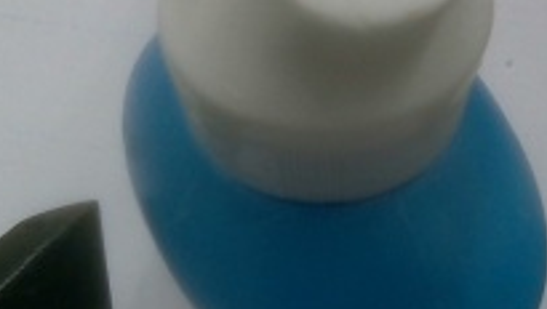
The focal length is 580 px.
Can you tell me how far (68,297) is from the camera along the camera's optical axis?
85mm

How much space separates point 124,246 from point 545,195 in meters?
0.19

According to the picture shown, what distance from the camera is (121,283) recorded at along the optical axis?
24.5 centimetres

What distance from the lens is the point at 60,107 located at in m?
0.30

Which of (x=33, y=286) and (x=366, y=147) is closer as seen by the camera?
(x=366, y=147)

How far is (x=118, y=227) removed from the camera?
260 millimetres

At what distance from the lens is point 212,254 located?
0.07 meters

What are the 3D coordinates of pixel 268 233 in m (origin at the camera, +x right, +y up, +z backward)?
(-0.001, -0.009, -0.064)

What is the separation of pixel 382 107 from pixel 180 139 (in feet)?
0.10

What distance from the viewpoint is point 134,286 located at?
0.800ft

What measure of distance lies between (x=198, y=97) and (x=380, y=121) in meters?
0.02

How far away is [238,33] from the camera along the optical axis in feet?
0.17

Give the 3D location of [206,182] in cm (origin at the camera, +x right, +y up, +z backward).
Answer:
(-0.8, -0.3, -6.8)

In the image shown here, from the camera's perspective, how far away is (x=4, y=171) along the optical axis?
0.28 metres

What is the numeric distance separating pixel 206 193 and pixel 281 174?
0.01m

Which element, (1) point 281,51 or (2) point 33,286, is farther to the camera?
(2) point 33,286

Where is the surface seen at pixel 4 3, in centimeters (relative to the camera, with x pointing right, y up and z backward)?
(-15.5, 8.6, -34.8)

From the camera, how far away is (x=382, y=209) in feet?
0.20

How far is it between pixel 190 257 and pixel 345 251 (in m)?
0.02

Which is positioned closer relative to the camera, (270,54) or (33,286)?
(270,54)

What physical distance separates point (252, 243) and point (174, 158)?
0.053 feet
